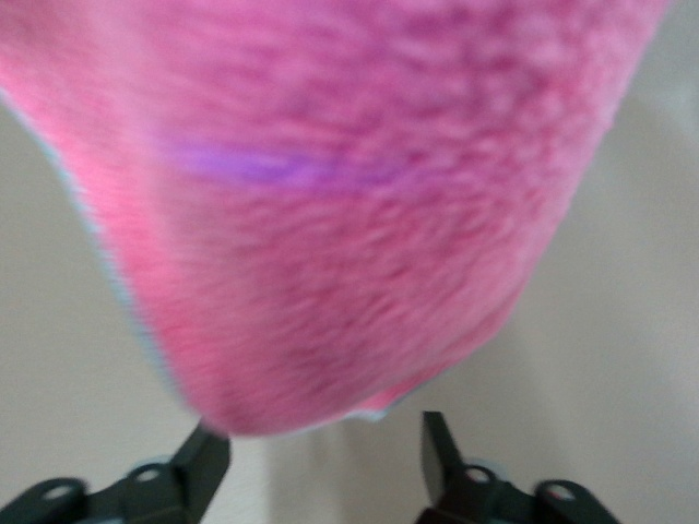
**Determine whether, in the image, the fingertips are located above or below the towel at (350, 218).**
Below.

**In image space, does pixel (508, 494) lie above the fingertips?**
No.

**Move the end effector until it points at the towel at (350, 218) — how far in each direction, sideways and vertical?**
Right 0.4 in, up 3.1 in.

